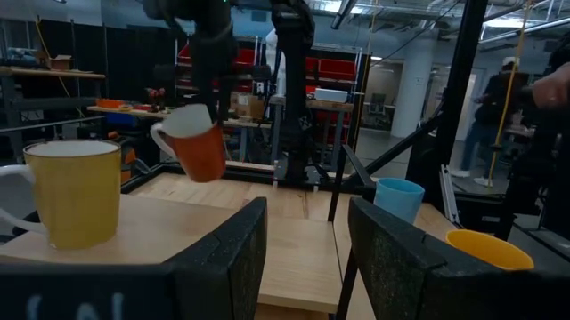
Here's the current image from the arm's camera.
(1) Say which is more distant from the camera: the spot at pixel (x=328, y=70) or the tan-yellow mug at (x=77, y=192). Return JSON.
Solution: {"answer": "spot at pixel (x=328, y=70)"}
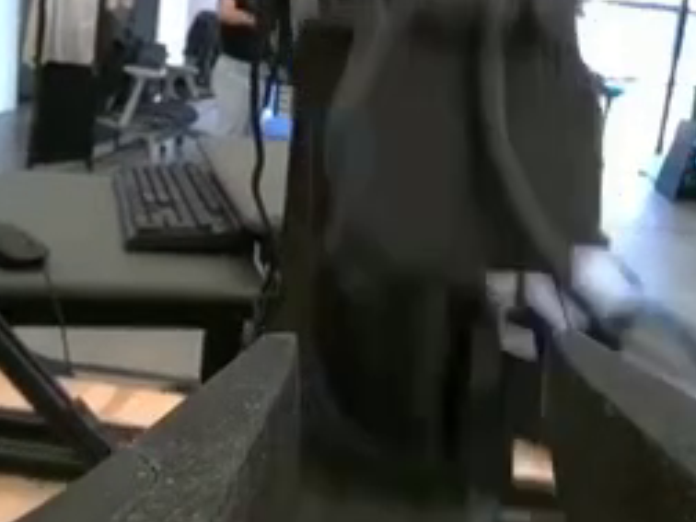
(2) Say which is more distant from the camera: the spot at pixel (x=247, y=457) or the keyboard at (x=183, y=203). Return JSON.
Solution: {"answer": "keyboard at (x=183, y=203)"}
